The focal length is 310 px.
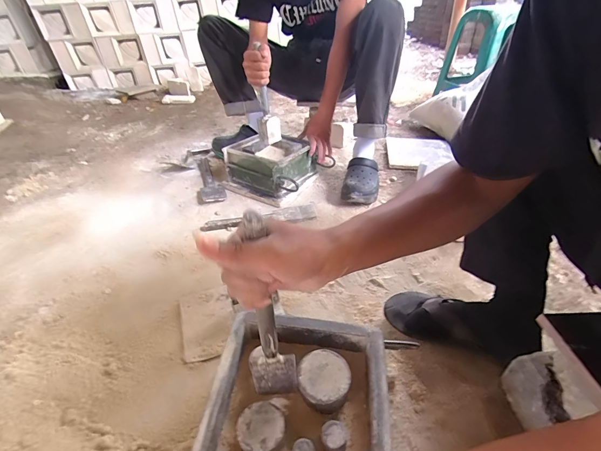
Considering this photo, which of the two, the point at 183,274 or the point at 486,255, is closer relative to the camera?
the point at 486,255

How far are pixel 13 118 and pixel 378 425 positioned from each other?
2.003 m

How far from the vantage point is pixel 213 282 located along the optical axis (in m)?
0.719

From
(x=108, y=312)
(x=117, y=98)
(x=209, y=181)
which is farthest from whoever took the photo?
(x=117, y=98)

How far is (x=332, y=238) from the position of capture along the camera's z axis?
28.7cm

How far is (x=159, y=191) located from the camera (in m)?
1.024

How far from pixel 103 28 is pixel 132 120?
2.270 feet

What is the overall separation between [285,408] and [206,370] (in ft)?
0.616

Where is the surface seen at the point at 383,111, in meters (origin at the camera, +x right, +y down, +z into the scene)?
(0.247, -0.338, 0.915)

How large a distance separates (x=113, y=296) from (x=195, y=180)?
50.3 centimetres

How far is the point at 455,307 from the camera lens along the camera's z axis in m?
0.569

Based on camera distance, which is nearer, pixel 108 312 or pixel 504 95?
pixel 504 95

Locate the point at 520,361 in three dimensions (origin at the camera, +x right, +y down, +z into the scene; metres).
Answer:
(0.347, 0.215, 0.487)

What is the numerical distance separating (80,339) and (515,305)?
800 millimetres

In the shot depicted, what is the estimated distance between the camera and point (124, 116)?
1.662m

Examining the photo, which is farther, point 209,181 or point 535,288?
point 209,181

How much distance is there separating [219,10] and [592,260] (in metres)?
2.773

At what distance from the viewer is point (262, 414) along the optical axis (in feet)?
1.306

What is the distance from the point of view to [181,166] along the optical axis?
1.100m

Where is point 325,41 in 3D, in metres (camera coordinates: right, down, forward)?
(0.089, -0.656, 1.101)

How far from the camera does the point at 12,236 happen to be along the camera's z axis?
2.713 ft

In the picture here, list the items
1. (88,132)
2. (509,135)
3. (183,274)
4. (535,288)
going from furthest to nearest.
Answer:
(88,132) > (183,274) > (535,288) > (509,135)

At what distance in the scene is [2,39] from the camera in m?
1.664
